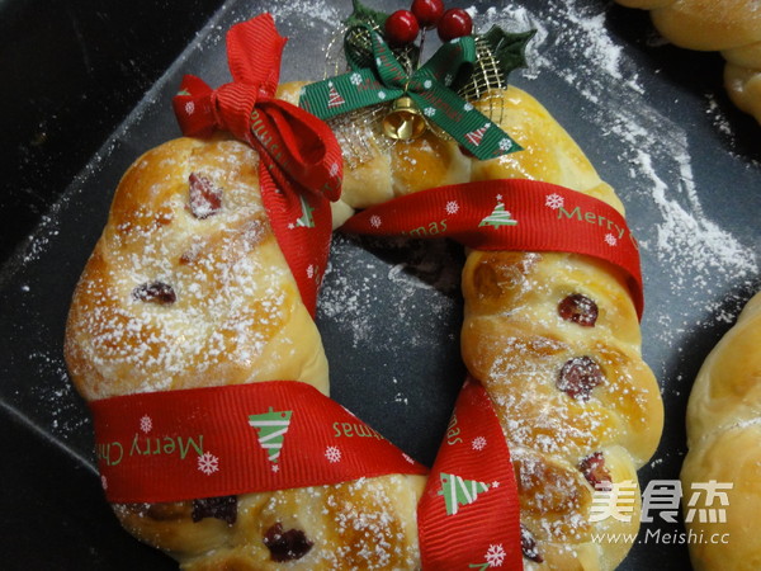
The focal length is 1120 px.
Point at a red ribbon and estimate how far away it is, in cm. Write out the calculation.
Location: (235, 442)
Edge pixels: (95, 444), (420, 465)
Apparent size = √((420 − 95)² + (465 − 444)²) = 326 px
Actual size ≈ 8.2 cm
Depth = focal length × actual size ÷ apparent size = 1120 × 8.2 ÷ 326 = 28.2 cm
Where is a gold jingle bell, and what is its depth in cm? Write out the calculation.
Location: (403, 121)
Edge pixels: (401, 140), (407, 97)
Apparent size = √((407 − 401)² + (140 − 97)²) = 43 px
Actual size ≈ 1.2 cm
Depth = focal length × actual size ÷ apparent size = 1120 × 1.2 ÷ 43 = 31.3 cm
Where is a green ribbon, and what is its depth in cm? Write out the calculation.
Location: (419, 91)
Edge pixels: (307, 86), (520, 147)
Apparent size = √((520 − 307)² + (147 − 86)²) = 222 px
Actual size ≈ 6.2 cm
Depth = focal length × actual size ÷ apparent size = 1120 × 6.2 ÷ 222 = 31.3 cm
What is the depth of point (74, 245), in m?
0.351
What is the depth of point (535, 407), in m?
0.293
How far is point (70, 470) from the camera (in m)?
0.330
